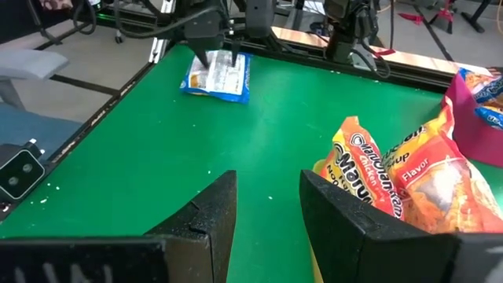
- Please say distance from gripper finger tip until the noodle packet at 442,187. Give it in cm. Number only.
= 13.6
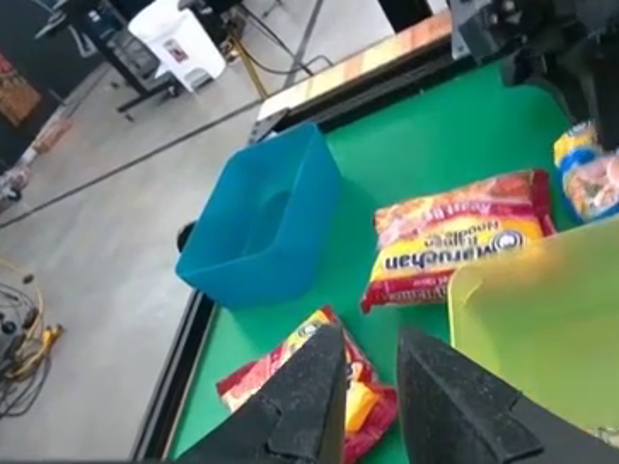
- Please say distance from gripper finger tip until the yellow bin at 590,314. Give it in cm. Number only.
= 27.6
